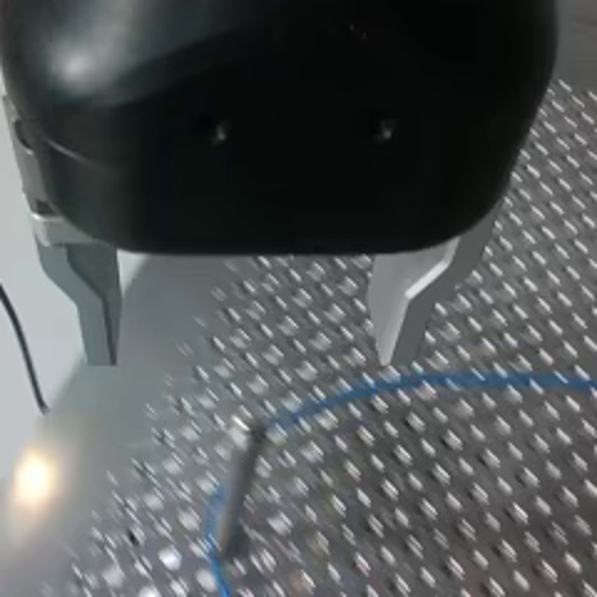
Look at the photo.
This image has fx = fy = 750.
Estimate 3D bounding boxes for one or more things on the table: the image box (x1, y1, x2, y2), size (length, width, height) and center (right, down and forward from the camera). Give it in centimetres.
gray metal rod: [216, 423, 269, 560], [1.1, 1.0, 15.7], [-2.5, 8.2, 29.6] cm

